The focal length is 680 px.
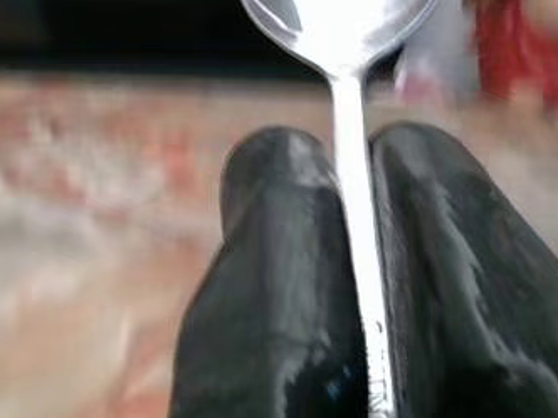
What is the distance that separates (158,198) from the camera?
50.8 cm

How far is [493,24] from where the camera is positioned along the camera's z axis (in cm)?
112.8

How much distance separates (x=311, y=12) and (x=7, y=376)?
10.47 inches

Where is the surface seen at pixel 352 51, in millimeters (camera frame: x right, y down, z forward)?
(13, -27, 116)

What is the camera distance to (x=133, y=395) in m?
0.313

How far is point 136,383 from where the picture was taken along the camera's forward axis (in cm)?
32.0

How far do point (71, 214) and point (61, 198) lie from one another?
0.029m

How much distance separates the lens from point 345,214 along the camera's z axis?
0.083 meters

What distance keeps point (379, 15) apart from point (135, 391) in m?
0.244

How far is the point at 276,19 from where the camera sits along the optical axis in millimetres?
119

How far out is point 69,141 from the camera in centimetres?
61.4

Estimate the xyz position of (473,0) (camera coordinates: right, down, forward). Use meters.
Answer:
(0.320, -0.344, 1.108)

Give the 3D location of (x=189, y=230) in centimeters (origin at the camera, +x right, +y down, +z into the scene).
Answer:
(-6.2, 1.5, 46.3)

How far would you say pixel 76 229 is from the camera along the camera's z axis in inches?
17.95

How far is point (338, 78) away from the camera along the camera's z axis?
0.114 meters

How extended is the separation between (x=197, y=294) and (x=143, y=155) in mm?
534
